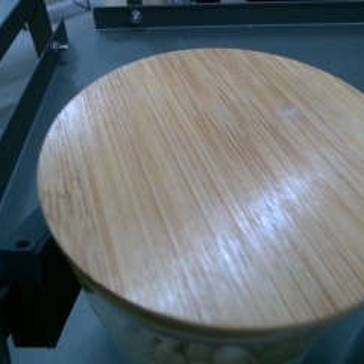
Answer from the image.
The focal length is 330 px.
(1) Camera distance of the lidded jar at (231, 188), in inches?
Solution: Approx. 2.2in
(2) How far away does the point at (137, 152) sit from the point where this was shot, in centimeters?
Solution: Approx. 6.2cm
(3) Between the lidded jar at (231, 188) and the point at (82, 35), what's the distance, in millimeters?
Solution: Approx. 218mm
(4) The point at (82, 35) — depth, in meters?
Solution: Approx. 0.231m
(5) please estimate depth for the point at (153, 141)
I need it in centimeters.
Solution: Approx. 6.3cm
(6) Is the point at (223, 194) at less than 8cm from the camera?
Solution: Yes
